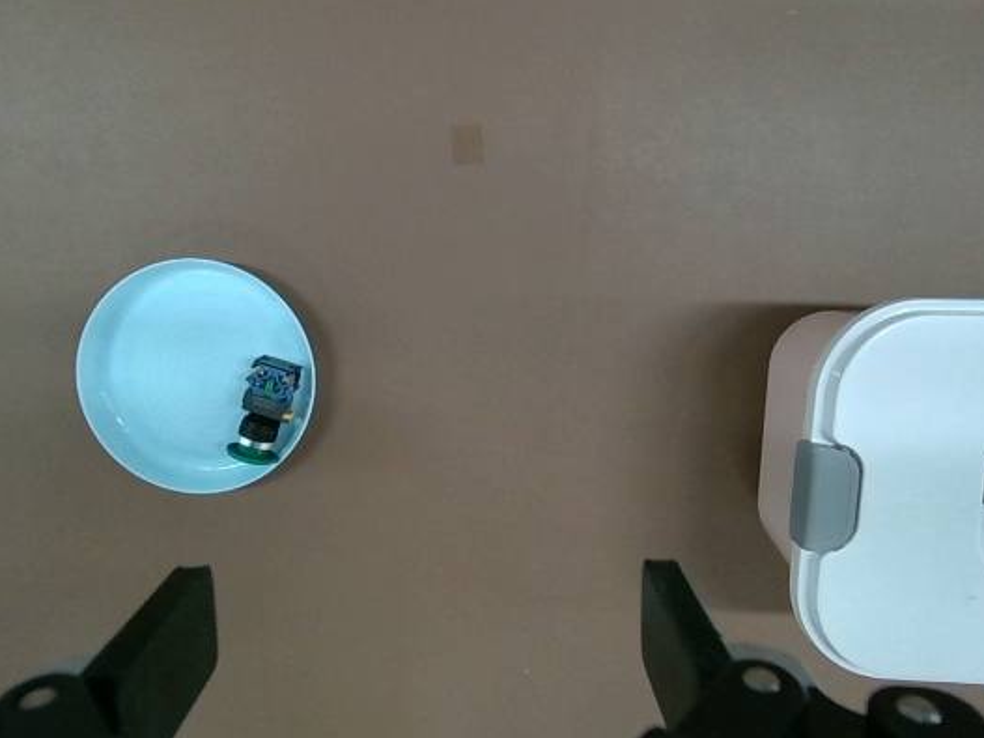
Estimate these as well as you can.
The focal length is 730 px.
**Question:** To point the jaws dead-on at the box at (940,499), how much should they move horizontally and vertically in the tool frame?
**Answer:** 28.4 cm to the right, then 7.8 cm down

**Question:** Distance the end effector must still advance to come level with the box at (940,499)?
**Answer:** 25.6 cm

